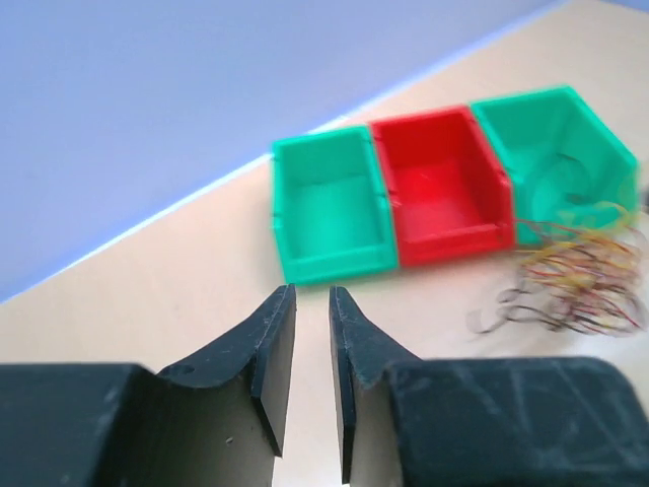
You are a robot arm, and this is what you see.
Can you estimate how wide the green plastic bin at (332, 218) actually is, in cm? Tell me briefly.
The green plastic bin at (332, 218) measures 12.0 centimeters across.

